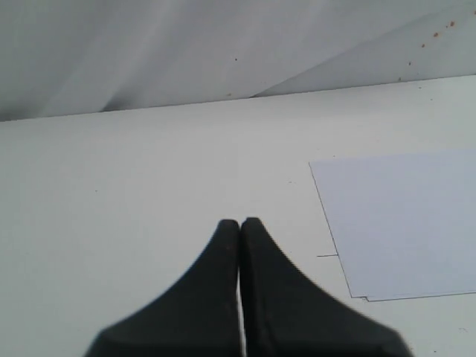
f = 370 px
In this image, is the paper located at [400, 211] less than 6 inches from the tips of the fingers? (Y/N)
N
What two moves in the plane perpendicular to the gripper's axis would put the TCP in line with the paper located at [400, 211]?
6.8 inches to the right, 4.6 inches down
